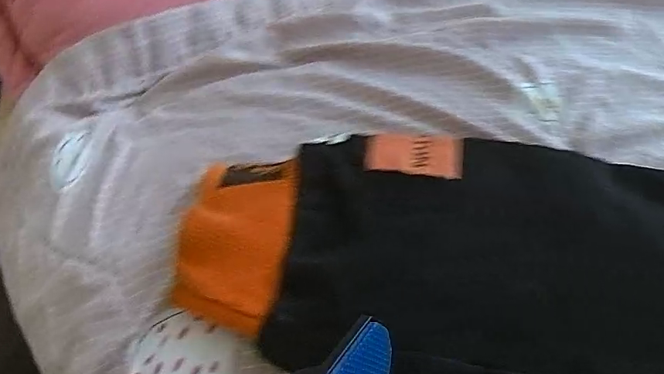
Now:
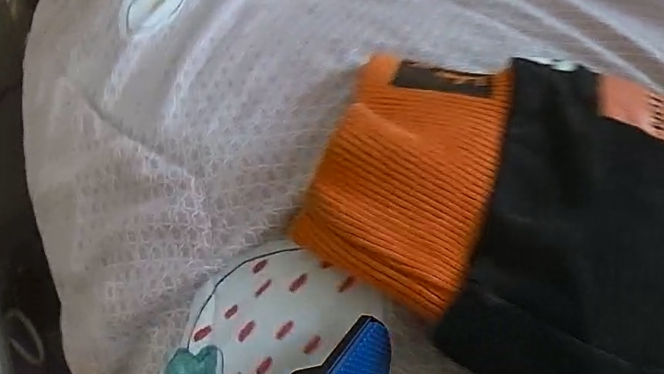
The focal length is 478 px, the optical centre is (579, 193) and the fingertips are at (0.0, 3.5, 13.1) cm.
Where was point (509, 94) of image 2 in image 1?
[296, 173]
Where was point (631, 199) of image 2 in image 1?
[399, 228]
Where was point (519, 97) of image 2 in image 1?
[304, 173]
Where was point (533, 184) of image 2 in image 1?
[317, 234]
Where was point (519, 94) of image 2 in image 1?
[304, 171]
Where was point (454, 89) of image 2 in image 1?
[260, 179]
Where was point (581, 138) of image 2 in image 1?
[352, 192]
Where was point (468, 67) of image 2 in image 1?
[276, 158]
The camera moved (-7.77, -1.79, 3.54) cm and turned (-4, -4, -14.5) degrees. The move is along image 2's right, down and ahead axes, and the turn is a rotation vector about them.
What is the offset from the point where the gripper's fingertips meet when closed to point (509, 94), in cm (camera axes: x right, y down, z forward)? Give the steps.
Match in image 1: (296, 173)
Lens distortion: too large to triangulate
Estimated depth ≈ 14.9 cm
Right of the camera = (x - centre x) · depth / focal length = (509 - 579) · 14.9 / 478 = -2.2 cm
Down from the camera = (y - centre y) · depth / focal length = (94 - 193) · 14.9 / 478 = -3.1 cm
Offset = (right, down, depth) - fingertips = (-2.2, -3.1, 14.9) - (0.0, 3.5, 13.1) = (-2.2, -6.6, 1.8) cm
Between the fingers? no
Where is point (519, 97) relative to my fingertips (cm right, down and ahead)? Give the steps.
Match in image 1: (304, 173)
Lens distortion: too large to triangulate
Estimated depth ≈ 15.0 cm
Right of the camera = (x - centre x) · depth / focal length = (519 - 579) · 15.0 / 478 = -1.9 cm
Down from the camera = (y - centre y) · depth / focal length = (97 - 193) · 15.0 / 478 = -3.0 cm
Offset = (right, down, depth) - fingertips = (-1.9, -3.0, 15.0) - (0.0, 3.5, 13.1) = (-1.9, -6.5, 1.9) cm
Between the fingers? no
